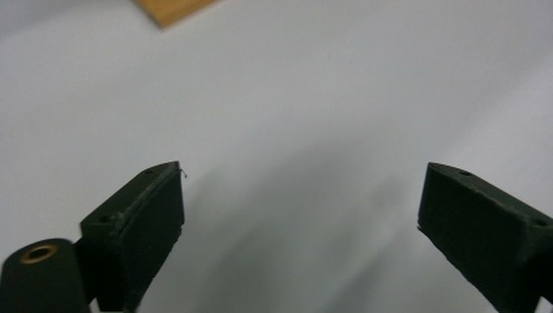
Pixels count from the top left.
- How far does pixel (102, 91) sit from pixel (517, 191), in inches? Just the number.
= 8.9
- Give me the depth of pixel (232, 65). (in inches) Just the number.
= 6.9
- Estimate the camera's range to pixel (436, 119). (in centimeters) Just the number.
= 14.9
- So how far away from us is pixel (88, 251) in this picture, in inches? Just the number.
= 2.4
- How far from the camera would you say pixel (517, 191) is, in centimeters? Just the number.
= 12.7
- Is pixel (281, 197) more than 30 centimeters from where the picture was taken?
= no
